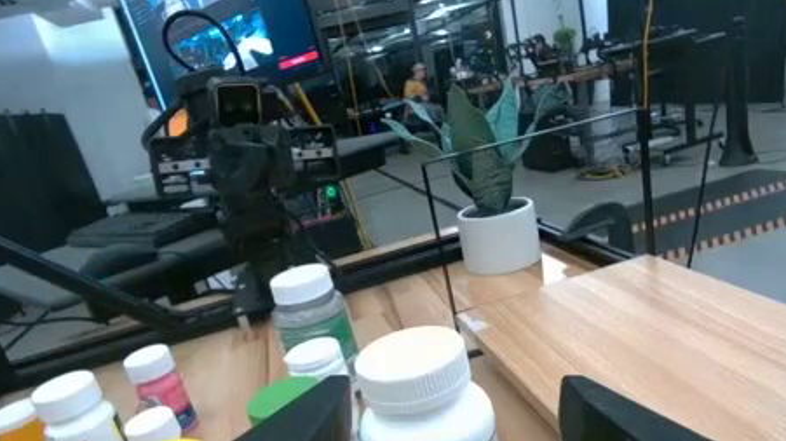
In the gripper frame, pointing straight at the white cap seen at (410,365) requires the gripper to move down.
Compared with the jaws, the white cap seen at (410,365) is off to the left.
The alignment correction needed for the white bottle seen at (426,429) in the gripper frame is 0.4 cm left and 8.2 cm down.
